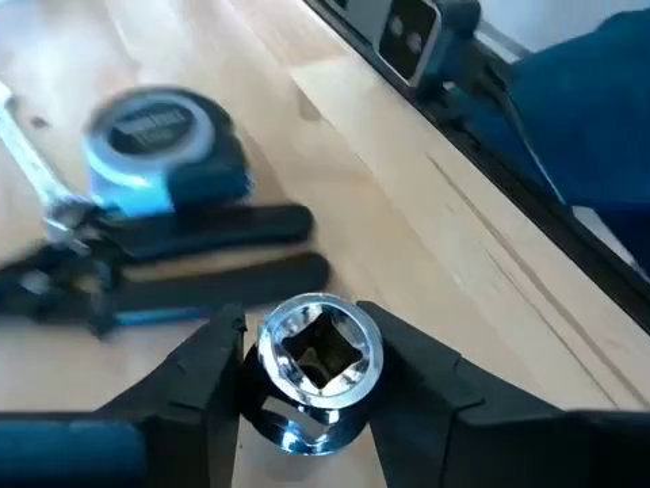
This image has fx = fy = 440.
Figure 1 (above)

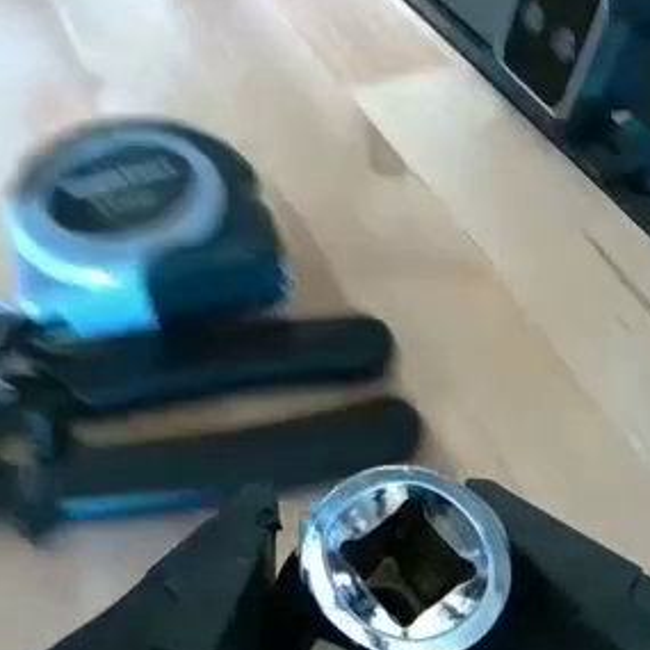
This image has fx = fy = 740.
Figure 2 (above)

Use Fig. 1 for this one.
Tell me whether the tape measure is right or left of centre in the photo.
left
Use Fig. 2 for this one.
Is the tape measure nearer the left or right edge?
left
